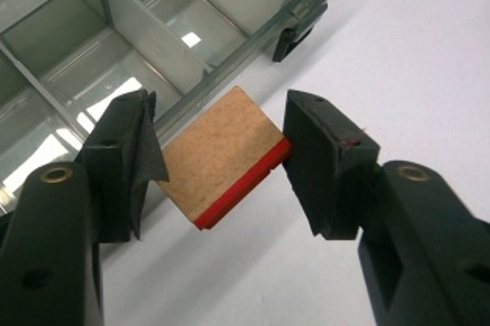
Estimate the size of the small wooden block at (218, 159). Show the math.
Real size: about 3.2 cm
Edge pixels: (174, 200), (266, 117)
Size in the image = sqrt((266 - 174)^2 + (200 - 117)^2) = 124 px
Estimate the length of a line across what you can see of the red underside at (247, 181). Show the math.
Real size: about 3.2 cm
Edge pixels: (198, 228), (289, 143)
Size in the image = sqrt((289 - 198)^2 + (228 - 143)^2) = 125 px
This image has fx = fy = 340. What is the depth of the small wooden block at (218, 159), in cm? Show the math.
Depth = focal length * real size / size in the image = 340 * 3.2 / 124 = 8.8 cm
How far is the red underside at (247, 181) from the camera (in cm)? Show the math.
Depth = focal length * real size / size in the image = 340 * 3.2 / 125 = 8.7 cm
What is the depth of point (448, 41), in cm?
19.4
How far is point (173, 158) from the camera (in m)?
0.087
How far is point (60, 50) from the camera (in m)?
0.154
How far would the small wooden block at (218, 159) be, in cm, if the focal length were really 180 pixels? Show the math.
Depth = focal length * real size / size in the image = 180 * 3.2 / 124 = 4.6 cm
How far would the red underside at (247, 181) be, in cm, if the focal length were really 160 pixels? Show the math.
Depth = focal length * real size / size in the image = 160 * 3.2 / 125 = 4.1 cm
